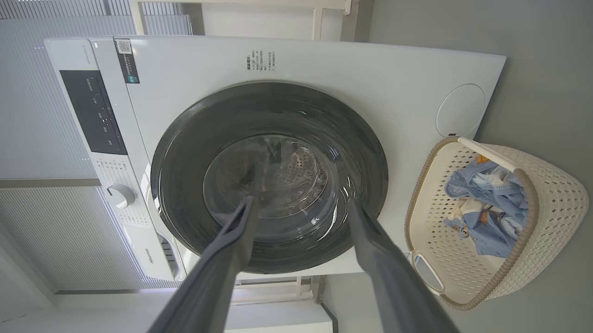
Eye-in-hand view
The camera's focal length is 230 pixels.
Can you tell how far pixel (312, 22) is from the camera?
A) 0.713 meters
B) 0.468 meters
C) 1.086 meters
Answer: C
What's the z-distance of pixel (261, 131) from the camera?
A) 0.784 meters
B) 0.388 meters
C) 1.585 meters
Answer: B
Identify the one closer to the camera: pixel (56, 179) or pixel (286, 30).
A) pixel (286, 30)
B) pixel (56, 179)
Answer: A
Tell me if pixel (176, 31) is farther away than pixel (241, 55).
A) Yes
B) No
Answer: A
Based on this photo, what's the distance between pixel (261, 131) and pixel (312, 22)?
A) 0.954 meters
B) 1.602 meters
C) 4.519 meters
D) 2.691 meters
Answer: A
